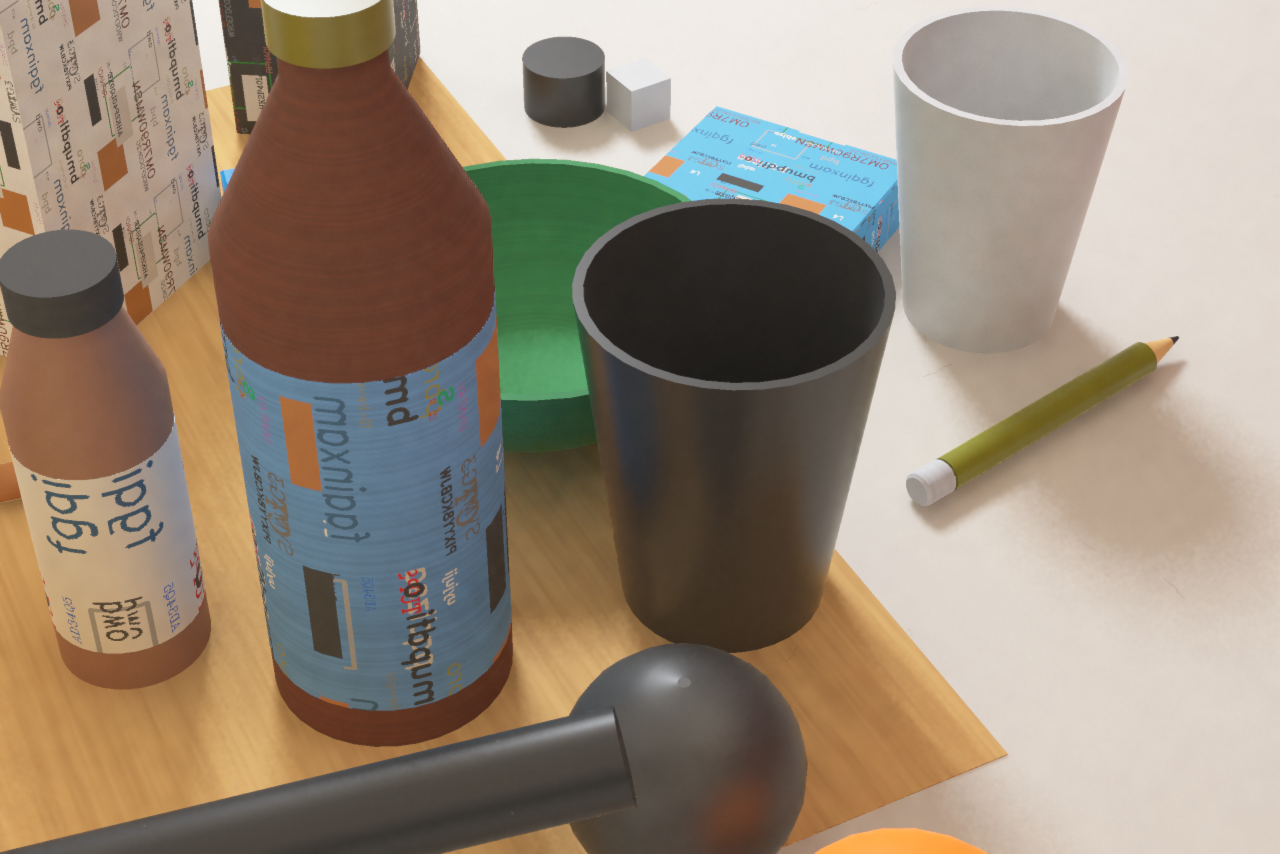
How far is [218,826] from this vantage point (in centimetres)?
43.6

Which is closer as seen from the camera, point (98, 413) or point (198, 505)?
point (98, 413)

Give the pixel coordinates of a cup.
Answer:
(724, 453)

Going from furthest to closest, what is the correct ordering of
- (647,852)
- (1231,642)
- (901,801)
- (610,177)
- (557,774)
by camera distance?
(610,177) → (1231,642) → (901,801) → (647,852) → (557,774)

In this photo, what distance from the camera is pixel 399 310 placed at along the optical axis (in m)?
0.504

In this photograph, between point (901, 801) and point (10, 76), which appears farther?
point (10, 76)

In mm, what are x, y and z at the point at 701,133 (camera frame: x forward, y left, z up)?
(801, -23, 111)

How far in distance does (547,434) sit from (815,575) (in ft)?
0.316

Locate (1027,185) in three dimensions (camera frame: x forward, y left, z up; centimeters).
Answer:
(68.3, -12.5, 7.8)

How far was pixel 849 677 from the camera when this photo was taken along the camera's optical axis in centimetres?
61.9

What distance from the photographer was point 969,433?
705 mm

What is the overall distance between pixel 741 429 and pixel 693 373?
86mm

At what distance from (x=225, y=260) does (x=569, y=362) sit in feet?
0.751

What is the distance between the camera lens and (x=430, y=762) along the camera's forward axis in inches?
17.26

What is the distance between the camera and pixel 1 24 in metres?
0.635

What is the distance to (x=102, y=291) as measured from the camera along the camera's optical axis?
0.541 m

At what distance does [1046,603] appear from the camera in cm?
64.3

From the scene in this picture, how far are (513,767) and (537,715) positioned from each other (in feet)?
0.568
